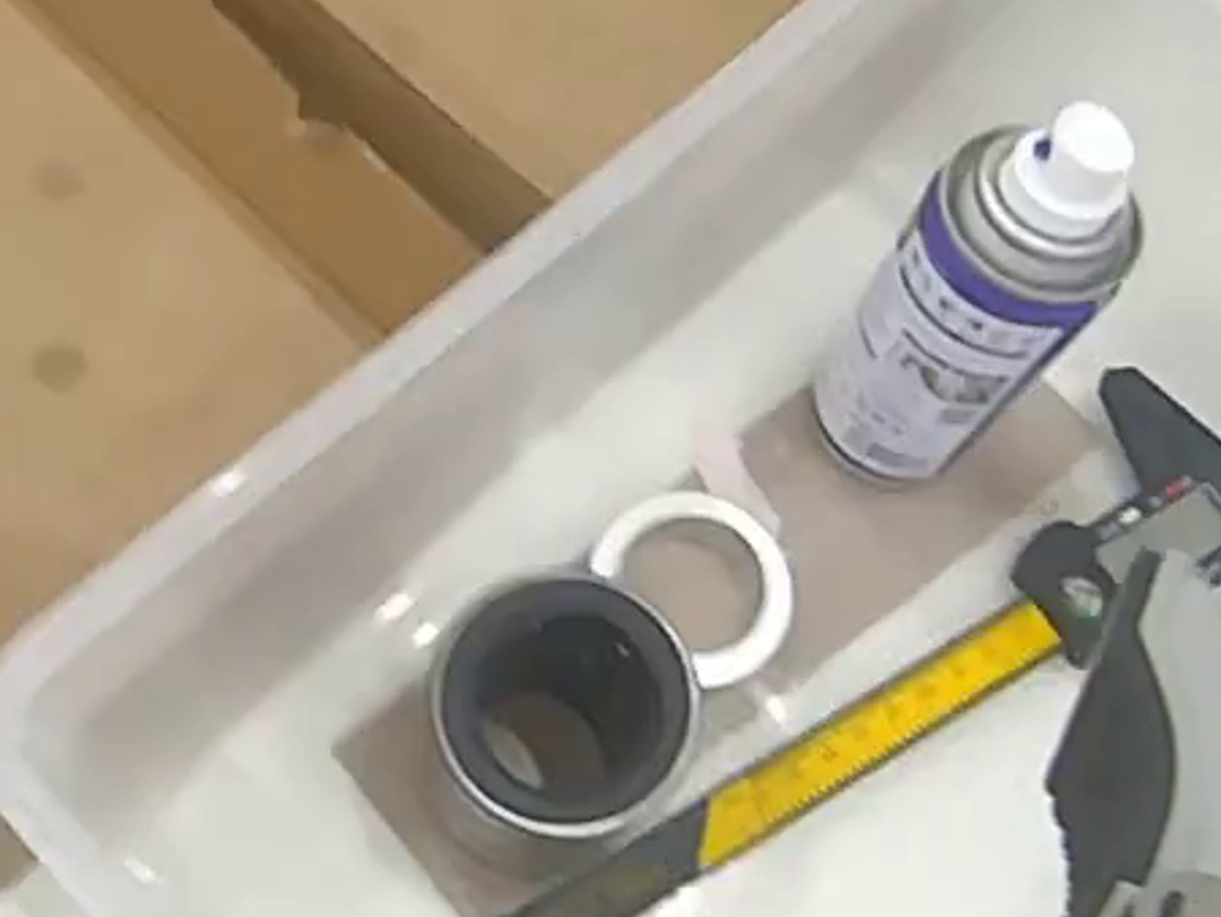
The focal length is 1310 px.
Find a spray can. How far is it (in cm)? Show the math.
Position in the image: (972, 310)
Edges: (907, 221), (1052, 359)
Apparent size = √((1052 − 907)² + (359 − 221)²) = 200 px
Actual size ≈ 4.1 cm
Distance = focal length × actual size ÷ apparent size = 1310 × 4.1 ÷ 200 = 26.9 cm
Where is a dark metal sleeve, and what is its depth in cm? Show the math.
Position in the image: (560, 736)
Edges: (457, 789), (662, 624)
Apparent size = √((662 − 457)² + (789 − 624)²) = 263 px
Actual size ≈ 4.9 cm
Distance = focal length × actual size ÷ apparent size = 1310 × 4.9 ÷ 263 = 24.4 cm
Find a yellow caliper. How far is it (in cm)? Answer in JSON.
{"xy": [875, 725], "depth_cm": 30.7}
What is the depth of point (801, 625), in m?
0.325
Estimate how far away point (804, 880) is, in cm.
30.2
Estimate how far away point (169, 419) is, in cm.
33.6
